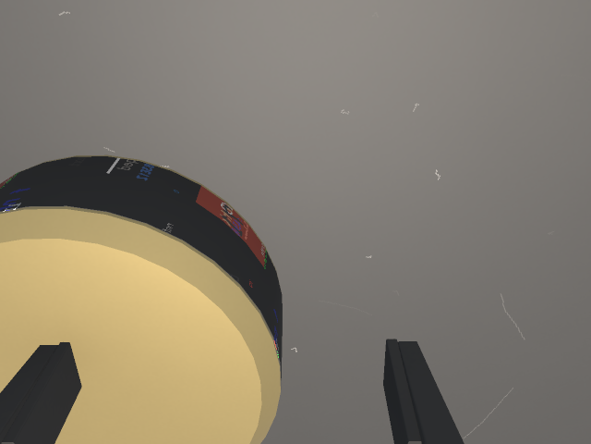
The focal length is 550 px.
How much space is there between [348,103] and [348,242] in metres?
0.036

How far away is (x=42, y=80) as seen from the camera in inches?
4.72

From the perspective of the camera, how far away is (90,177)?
113 mm

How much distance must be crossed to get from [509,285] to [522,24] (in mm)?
66

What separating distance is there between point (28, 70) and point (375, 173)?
0.267 ft

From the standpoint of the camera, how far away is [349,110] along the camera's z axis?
0.124 metres

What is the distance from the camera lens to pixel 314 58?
118 mm

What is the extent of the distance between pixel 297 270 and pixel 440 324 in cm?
4.3

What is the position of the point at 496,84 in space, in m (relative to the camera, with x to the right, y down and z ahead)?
(0.044, -0.030, 0.121)

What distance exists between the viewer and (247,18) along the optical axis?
0.374 feet

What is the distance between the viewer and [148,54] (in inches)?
4.62

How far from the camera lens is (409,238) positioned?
0.457 ft

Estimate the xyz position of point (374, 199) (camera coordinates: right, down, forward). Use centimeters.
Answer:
(1.9, -0.6, 13.4)

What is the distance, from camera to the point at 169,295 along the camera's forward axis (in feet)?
0.343
